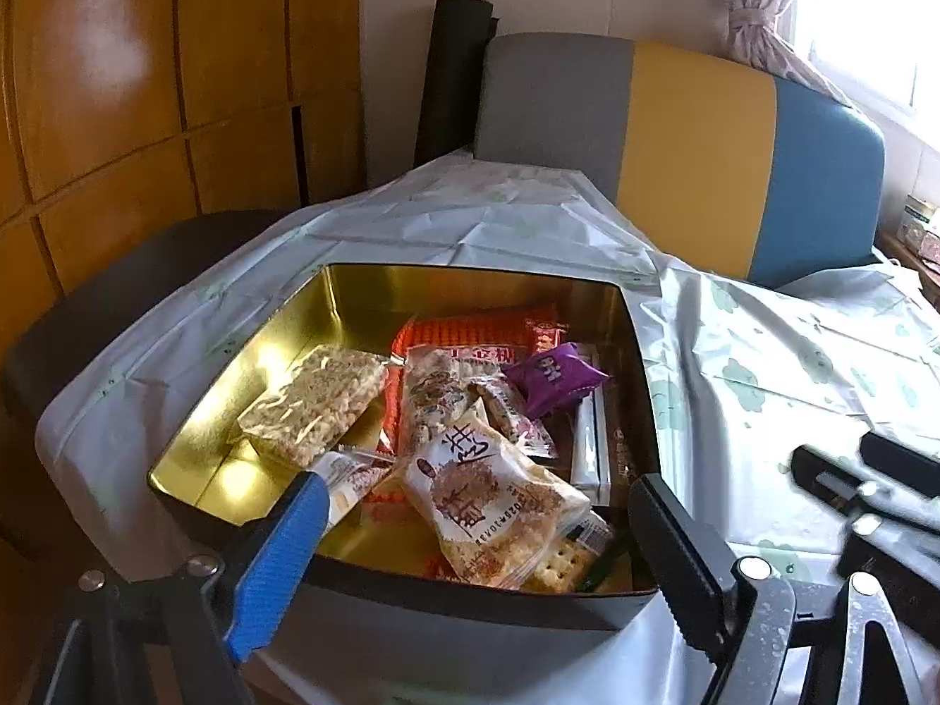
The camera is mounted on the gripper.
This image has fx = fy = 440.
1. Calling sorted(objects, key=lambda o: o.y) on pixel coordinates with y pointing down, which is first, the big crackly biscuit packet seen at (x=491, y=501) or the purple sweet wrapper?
the purple sweet wrapper
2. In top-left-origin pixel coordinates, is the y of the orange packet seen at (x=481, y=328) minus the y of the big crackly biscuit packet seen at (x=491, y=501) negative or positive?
negative
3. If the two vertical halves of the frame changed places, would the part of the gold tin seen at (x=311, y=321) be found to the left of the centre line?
no
